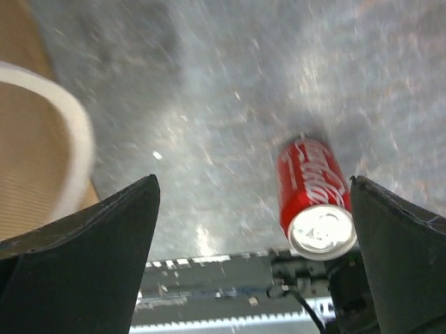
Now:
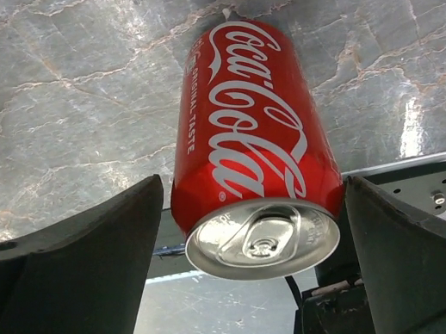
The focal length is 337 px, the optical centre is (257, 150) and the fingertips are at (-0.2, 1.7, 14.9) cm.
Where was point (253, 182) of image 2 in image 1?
[323, 197]
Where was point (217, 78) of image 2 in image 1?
[303, 161]
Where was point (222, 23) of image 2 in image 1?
[300, 139]
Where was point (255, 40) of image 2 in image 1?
[318, 147]
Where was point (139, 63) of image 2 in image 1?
[250, 153]
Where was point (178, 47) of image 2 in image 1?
[274, 148]
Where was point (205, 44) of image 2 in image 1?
[293, 148]
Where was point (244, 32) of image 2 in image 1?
[312, 144]
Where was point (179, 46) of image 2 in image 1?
[274, 148]
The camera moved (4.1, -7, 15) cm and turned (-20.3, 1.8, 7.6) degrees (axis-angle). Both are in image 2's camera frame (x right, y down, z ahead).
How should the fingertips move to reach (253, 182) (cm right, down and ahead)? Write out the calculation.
In image 1: (323, 197)
Lens distortion: small
Corrected for the turn = (323, 197) rotated by (20.3, -1.8, -7.6) degrees = (311, 68)
Disparity in y = 68 − 182 = -114 px
Pixels from centre = 68 − 150 = -82 px
Depth = (focal length × move down − pixels from centre × move ahead) / disparity = (337 × (-7) − (-82) × 15) / (-114) = (-2359 − (-1230)) / (-114) = -1129 / (-114) = 9.9 cm
Right of the camera = (x − centre x) × depth / focal length = (253 − 257) × 9.9 / 337 = -0.1 cm
Down from the camera = (y − centre y) × depth / focal length = (182 − 150) × 9.9 / 337 = 0.9 cm
Offset = (right, down, depth) − fingertips = (-0.1, 0.9, 9.9) − (-0.2, 1.7, 14.9) = (0.1, -0.8, -5.0) cm
If I closed now, would that point be between the fingertips? no
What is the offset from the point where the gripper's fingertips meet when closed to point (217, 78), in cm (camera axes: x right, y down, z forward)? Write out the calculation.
In image 1: (303, 161)
Lens distortion: small
Corrected for the turn = (303, 161) rotated by (20.3, -1.8, -7.6) degrees = (287, 32)
Disparity in x = 287 − 217 = 70 px
Pixels from centre = 287 − 257 = 30 px
Depth = (focal length × move right − pixels from centre × move ahead) / disparity = (337 × 4.1 − 30 × 15) / 70 = (1381.7 − 450) / 70 = 931.7 / 70 = 13.3 cm
Right of the camera = (x − centre x) × depth / focal length = (217 − 257) × 13.3 / 337 = -1.6 cm
Down from the camera = (y − centre y) × depth / focal length = (78 − 150) × 13.3 / 337 = -2.8 cm
Offset = (right, down, depth) − fingertips = (-1.6, -2.8, 13.3) − (-0.2, 1.7, 14.9) = (-1.4, -4.5, -1.6) cm
If I closed now, would that point be between the fingertips? no
